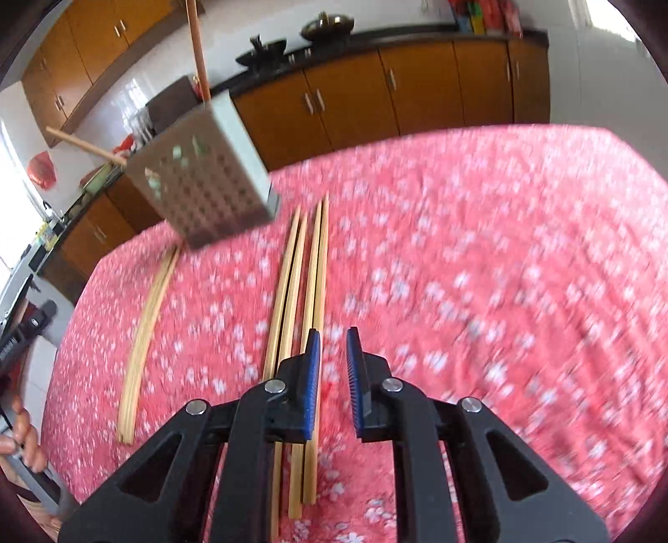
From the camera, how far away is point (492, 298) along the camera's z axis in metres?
0.141

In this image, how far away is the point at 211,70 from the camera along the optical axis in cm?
120.2

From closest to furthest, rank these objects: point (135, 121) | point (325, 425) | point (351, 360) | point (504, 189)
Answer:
1. point (351, 360)
2. point (325, 425)
3. point (504, 189)
4. point (135, 121)

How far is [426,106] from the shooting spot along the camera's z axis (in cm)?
109.3

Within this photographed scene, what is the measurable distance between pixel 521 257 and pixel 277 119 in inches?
50.85

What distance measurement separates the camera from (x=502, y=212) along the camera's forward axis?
183 mm

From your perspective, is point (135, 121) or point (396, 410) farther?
point (135, 121)

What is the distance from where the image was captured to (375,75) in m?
0.969

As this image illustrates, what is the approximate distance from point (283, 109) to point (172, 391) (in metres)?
1.285

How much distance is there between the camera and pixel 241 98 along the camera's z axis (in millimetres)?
997

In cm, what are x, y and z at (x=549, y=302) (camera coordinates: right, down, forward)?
(13.9, 2.0, 12.2)

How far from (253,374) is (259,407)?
0.101 m

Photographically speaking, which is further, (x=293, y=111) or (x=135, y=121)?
(x=135, y=121)

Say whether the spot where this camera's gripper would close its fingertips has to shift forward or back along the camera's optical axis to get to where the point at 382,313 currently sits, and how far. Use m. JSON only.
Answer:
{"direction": "forward", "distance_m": 0.032}

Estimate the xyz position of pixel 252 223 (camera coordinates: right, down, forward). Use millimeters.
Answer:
(-88, -52, 267)

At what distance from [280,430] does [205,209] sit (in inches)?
9.73

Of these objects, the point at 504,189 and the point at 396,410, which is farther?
the point at 504,189

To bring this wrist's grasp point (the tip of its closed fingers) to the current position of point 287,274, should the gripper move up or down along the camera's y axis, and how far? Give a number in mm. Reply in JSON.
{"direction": "up", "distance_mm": 34}

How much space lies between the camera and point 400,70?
0.946 meters

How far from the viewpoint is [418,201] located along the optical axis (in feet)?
0.725

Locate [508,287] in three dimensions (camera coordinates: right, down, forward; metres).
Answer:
(0.115, 0.011, 0.140)

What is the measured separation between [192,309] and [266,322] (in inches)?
3.63

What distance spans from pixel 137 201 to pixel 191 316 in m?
1.683

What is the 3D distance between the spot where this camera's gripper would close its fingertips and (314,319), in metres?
0.044

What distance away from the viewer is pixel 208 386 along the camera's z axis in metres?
0.161

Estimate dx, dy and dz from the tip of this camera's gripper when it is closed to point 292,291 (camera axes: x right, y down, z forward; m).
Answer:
(-0.031, -0.022, 0.059)

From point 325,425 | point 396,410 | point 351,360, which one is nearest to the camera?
point 396,410
